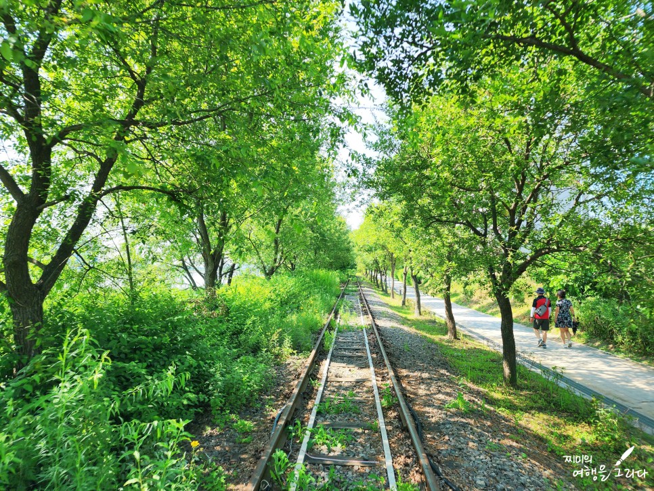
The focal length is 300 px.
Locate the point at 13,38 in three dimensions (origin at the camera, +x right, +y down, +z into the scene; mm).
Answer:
(-2061, -1360, 1998)

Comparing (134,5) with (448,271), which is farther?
(448,271)

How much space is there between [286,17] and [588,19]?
12.3 ft

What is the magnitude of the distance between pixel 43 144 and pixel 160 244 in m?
6.67

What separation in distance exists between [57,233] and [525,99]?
28.1 ft

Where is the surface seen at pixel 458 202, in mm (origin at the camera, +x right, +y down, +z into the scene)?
(3311, -1078, 7691)

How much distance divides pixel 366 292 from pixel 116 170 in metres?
31.3

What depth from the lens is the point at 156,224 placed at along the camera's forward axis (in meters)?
7.46

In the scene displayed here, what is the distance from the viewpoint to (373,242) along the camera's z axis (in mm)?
26750

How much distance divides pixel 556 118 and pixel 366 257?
38553 mm

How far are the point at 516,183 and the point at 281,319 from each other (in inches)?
325

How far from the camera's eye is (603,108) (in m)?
2.79

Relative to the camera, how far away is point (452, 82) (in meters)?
3.76

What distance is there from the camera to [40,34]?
123 inches

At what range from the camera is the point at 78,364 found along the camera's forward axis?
2953mm

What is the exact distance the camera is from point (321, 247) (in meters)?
25.3

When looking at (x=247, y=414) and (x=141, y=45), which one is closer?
(x=141, y=45)

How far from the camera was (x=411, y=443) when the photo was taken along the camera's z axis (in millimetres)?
4715

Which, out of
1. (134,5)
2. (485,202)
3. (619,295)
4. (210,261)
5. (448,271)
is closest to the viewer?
(134,5)

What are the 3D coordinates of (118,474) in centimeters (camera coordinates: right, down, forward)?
(-249, 274, 364)

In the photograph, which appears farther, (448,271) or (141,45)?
(448,271)

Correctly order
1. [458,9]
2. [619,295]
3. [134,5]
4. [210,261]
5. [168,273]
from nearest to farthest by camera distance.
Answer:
[458,9] < [134,5] < [619,295] < [210,261] < [168,273]

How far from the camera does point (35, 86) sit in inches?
155
